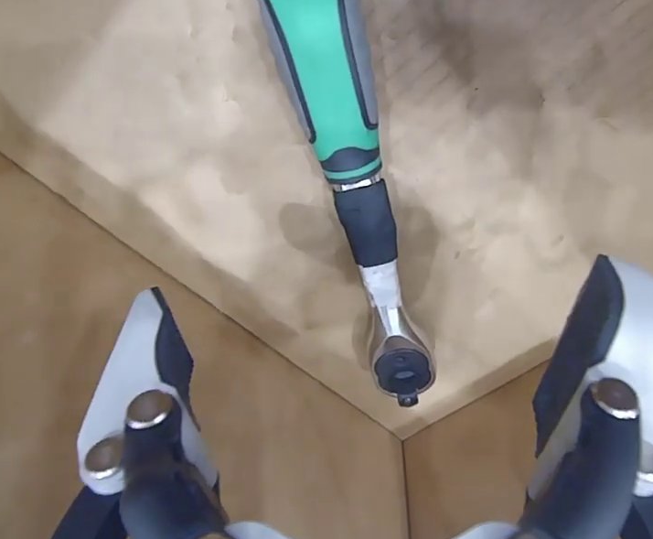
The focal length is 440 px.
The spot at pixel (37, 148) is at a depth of 18.7 centimeters.
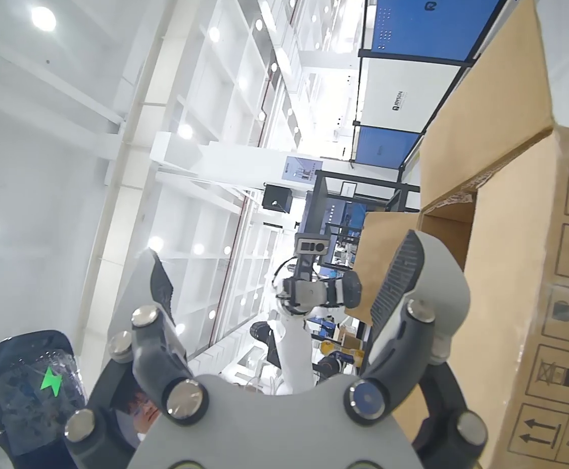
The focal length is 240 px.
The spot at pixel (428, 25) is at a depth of 197.7 centimeters.
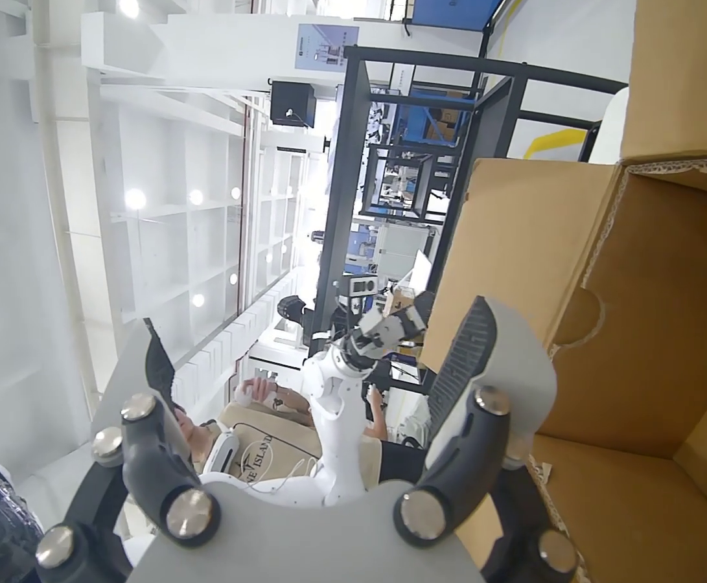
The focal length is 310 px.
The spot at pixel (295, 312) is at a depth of 178.4 centimeters.
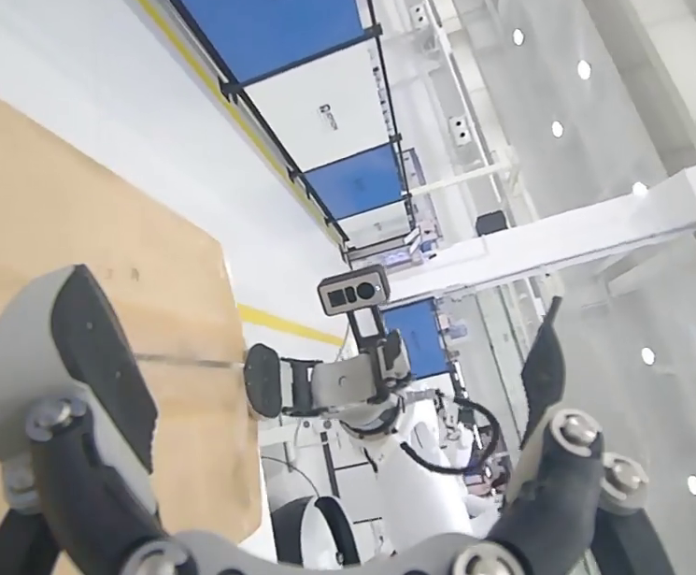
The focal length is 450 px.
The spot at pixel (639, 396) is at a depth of 912.9 centimeters.
